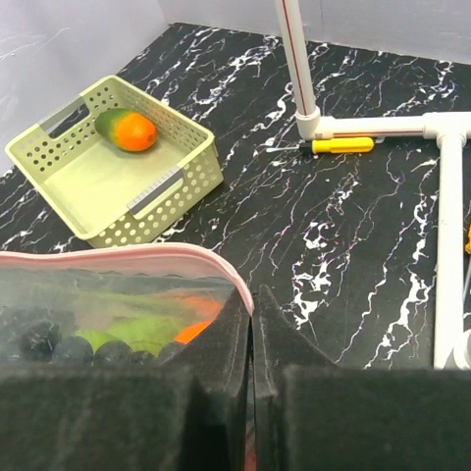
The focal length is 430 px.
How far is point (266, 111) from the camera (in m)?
0.681
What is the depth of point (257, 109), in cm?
68.8
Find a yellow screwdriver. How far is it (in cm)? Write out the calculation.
Pixel: (343, 144)
Edges: (287, 146), (374, 144)
Span in pixels = √((374 - 287)² + (146 - 144)²) = 87 px
Actual span ≈ 12.2 cm
Depth = focal length · actual span / span in pixels = 430 · 12.2 / 87 = 60.3 cm
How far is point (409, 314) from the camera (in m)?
0.436
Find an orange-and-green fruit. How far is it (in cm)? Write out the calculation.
Pixel: (125, 127)
Edges: (116, 144), (137, 112)
Span in pixels = √((137 - 116)² + (144 - 112)²) = 38 px
Actual span ≈ 5.9 cm
Depth = focal length · actual span / span in pixels = 430 · 5.9 / 38 = 66.8 cm
